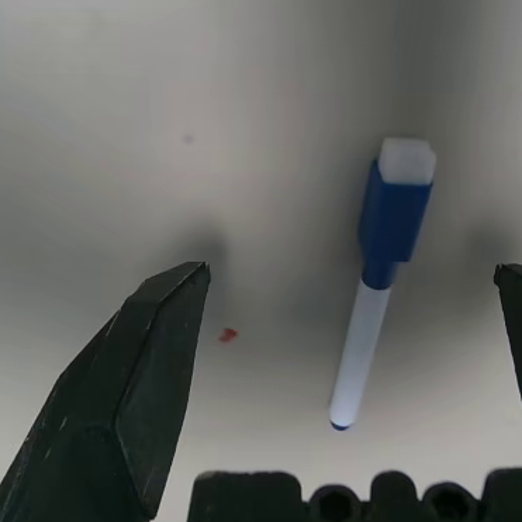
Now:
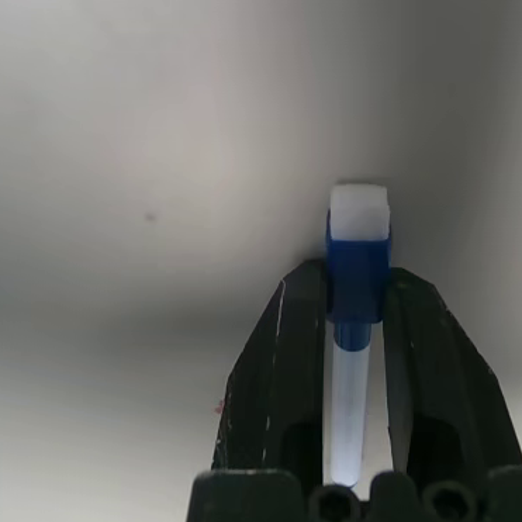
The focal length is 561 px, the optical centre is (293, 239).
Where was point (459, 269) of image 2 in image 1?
[462, 208]
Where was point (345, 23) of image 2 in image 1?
out of view
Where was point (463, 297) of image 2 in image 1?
[462, 236]
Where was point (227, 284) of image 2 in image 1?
[256, 208]
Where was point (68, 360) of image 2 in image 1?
[97, 276]
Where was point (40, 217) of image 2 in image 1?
[96, 129]
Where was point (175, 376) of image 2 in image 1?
hidden
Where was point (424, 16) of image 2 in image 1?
out of view
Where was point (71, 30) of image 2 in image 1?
out of view
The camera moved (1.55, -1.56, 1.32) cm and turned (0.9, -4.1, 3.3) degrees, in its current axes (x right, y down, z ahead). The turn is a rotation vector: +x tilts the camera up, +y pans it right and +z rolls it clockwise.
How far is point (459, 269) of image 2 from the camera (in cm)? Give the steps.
Same point in image 1: (462, 208)
Lens distortion: small
Without the rotation = (462, 208) rotated by (-0.9, 4.1, -3.3) degrees = (505, 205)
Parallax in y = 205 - 269 = -64 px
Pixels from centre = 205 - 239 = -34 px
Depth = (focal length × move down - pixels from centre × move ahead) / parallax = (561 × (-1.56) - (-34) × 1.32) / (-64) = (-875.16 - (-44.88)) / (-64) = -830.28 / (-64) = 13.0 cm
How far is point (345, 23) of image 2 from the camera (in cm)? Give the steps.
Same point in image 1: out of view, so can't triangulate
Depth ≈ 9.3 cm
